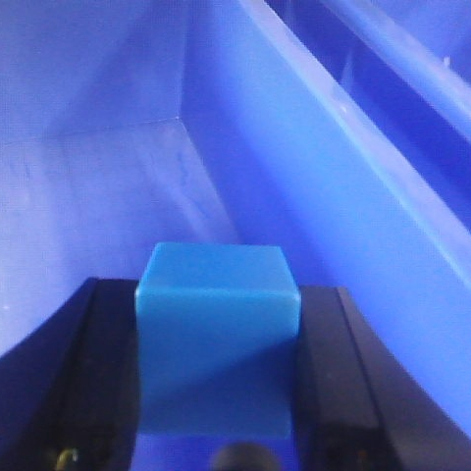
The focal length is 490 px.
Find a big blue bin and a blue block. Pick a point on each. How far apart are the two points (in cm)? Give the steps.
Big blue bin: pixel (78, 134), depth ≈ 47.8 cm
Blue block: pixel (217, 306), depth ≈ 9.9 cm
Difference across the image ≈ 15.9 cm
Depth difference = 47.8 − 9.9 = 37.9 cm
Distance = √(difference across the image² + depth difference²) = √(15.9² + 37.9²) = 41.1 cm
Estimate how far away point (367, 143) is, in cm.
23.1
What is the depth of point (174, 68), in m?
0.455
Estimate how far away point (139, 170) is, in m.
0.453
